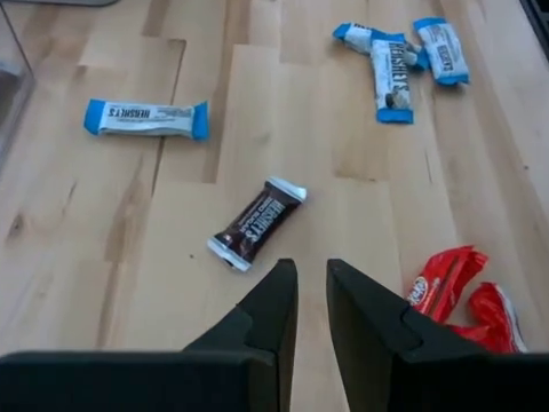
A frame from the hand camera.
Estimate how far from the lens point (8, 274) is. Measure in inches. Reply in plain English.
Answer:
That's 9 inches.
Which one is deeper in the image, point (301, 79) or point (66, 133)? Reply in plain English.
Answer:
Probably point (301, 79).
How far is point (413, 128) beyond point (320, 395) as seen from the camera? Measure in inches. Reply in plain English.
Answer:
4 inches more distance.
